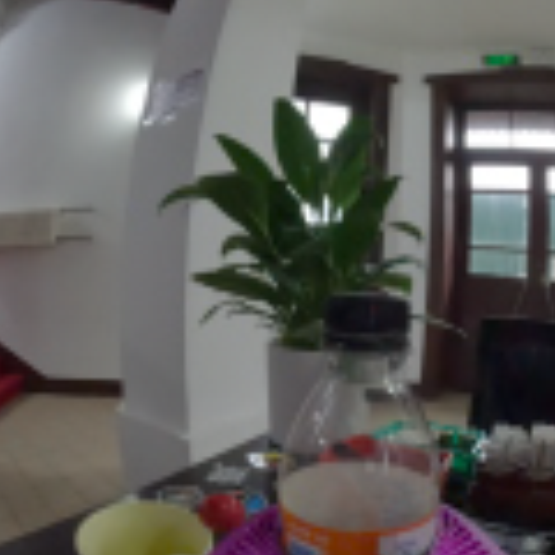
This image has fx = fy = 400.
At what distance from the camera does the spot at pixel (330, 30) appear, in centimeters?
313.6 centimeters
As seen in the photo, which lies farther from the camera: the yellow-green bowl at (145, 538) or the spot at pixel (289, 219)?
the spot at pixel (289, 219)
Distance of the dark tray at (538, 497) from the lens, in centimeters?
32.1 centimeters
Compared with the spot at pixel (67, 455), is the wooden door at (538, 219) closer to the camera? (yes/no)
no
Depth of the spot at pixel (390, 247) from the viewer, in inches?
137.4 inches
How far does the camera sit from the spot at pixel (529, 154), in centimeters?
298.0 centimeters
